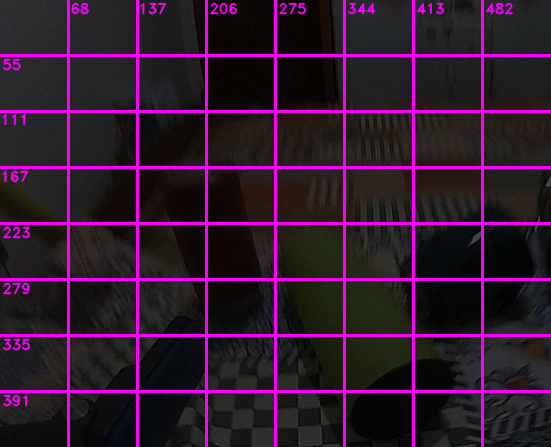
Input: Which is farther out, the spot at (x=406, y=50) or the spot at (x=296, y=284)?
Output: spot at (x=406, y=50)
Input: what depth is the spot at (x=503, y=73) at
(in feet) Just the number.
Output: 6.2
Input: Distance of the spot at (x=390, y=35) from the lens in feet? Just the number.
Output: 6.3
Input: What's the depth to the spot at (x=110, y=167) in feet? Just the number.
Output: 5.9
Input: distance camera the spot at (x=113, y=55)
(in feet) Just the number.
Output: 5.9
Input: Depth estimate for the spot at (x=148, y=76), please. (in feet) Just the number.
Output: 7.1
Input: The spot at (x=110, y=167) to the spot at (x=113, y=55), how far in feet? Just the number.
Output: 1.7
